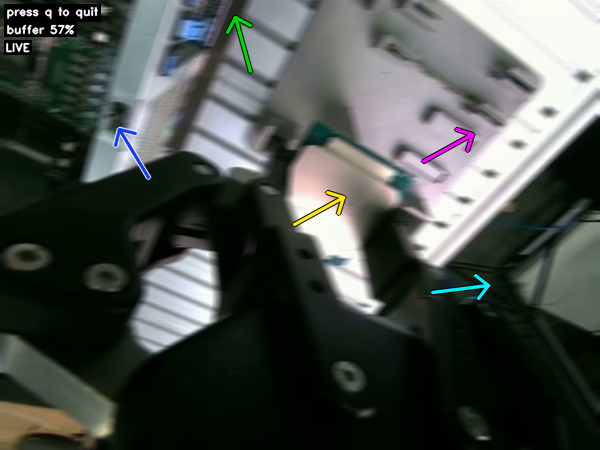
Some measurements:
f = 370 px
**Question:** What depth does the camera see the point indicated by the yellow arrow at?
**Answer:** The depth is 0.153 m.

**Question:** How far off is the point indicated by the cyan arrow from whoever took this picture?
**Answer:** Depth: 1.515 m.

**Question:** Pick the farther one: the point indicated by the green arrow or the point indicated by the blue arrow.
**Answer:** The point indicated by the green arrow is the more distant one.

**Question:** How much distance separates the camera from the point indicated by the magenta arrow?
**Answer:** It's roughly 0.365 m from the lens.

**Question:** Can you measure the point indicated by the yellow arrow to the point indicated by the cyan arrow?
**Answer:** The distance is about 1.585 m.

